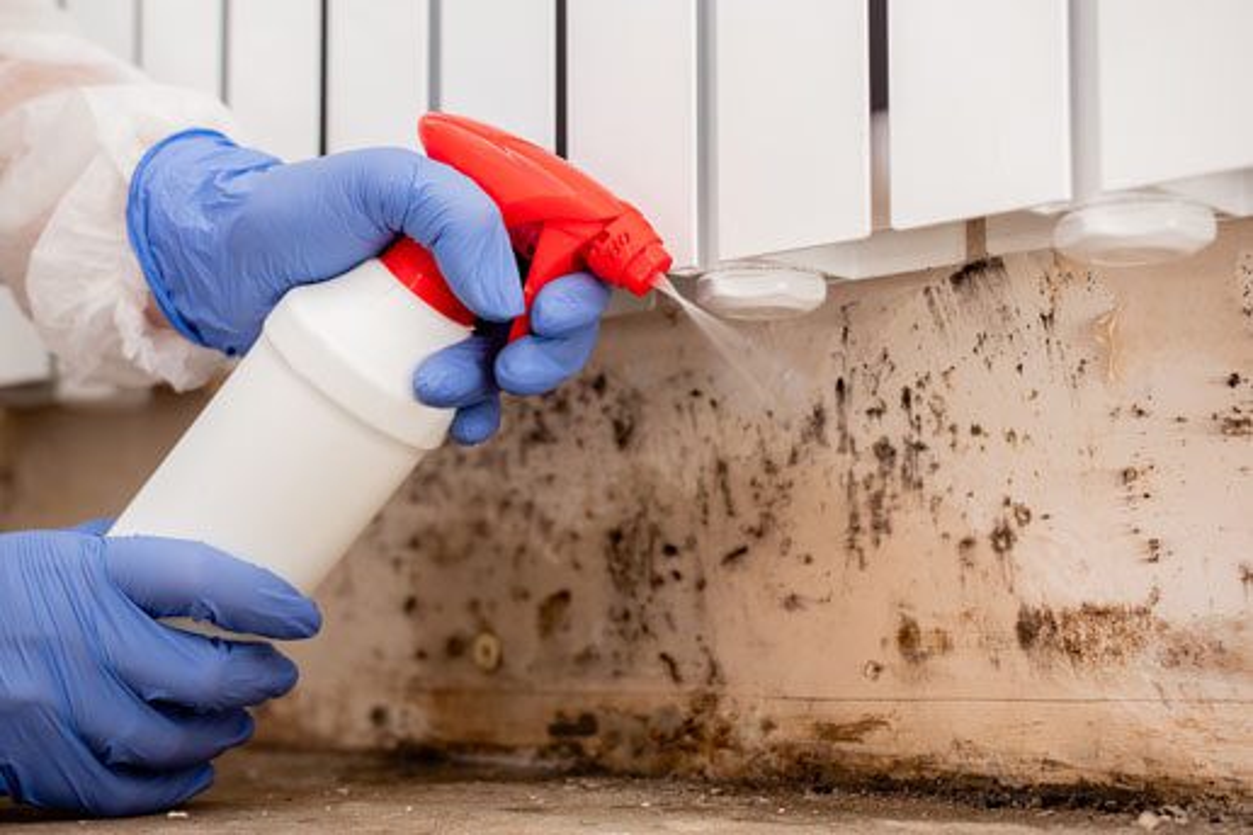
Can u tell how long the red spray nozzle is
(in m) Round it.
0.10
The blue latex glove at (331, 229) and the spray bottle at (363, 367): distance? (in m) Round it.
0.06
Do you know how wide the blue latex glove at (331, 229) is? (in m) Round it.
0.09
width of the spray bottle? (in m) Round it.
0.07
